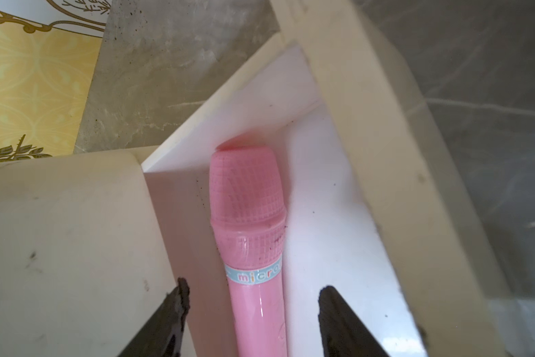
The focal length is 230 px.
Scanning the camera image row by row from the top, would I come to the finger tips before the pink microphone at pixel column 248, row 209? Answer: No.
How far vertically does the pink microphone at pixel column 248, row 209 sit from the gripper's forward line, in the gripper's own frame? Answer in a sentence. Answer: For the arm to point straight at the pink microphone at pixel column 248, row 209, its up/down shift in the gripper's own frame is 0.8 cm up.
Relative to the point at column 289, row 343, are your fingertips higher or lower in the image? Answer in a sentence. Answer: The fingertips are higher in the image.
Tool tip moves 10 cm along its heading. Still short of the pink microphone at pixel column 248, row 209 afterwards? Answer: No
